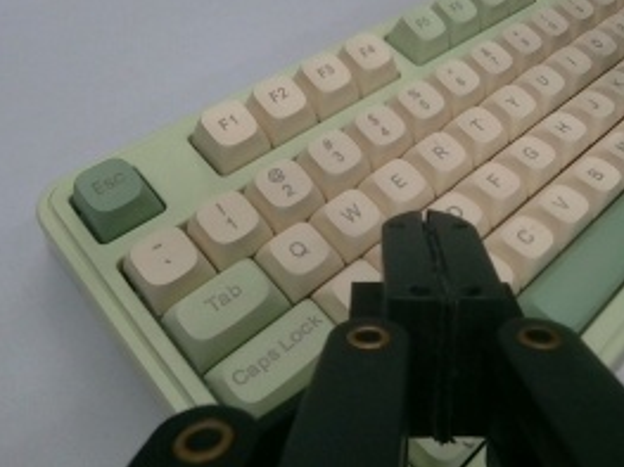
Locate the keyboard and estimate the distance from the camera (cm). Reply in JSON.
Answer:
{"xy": [485, 129], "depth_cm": 16.6}

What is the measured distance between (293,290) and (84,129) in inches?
4.95

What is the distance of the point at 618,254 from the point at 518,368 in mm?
101

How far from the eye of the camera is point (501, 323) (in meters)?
0.075

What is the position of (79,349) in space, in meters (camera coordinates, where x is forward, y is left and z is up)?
(0.159, 0.067, -0.034)

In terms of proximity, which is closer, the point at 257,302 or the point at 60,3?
the point at 257,302

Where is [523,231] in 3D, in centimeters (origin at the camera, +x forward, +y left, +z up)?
(14.4, -6.2, 0.1)

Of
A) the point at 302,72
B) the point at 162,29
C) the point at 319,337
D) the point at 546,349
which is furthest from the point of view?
the point at 162,29

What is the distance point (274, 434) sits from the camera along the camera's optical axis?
64mm

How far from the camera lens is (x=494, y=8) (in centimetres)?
19.9

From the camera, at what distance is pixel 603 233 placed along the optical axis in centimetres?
14.5

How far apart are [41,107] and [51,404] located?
125mm

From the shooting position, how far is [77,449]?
0.143 meters

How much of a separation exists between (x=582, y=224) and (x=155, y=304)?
0.403 ft

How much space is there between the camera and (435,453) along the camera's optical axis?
0.105 metres

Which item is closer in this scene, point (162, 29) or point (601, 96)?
point (601, 96)

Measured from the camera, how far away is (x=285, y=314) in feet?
0.437

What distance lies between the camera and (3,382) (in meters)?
0.154
